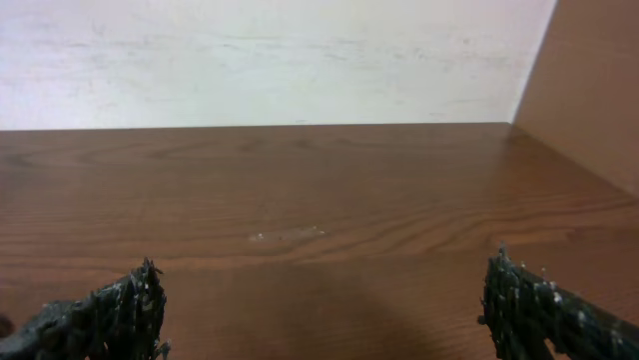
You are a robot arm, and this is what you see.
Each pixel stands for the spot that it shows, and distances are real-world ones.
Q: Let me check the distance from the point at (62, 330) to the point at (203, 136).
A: Roughly 52.7 centimeters in a straight line.
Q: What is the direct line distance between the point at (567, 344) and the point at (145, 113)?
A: approx 62.2 centimeters
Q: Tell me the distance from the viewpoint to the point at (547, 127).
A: It's roughly 61.9 centimeters from the lens.
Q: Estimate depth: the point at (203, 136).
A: Maybe 55.9 centimeters.
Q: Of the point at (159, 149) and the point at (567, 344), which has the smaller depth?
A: The point at (567, 344) is nearer.
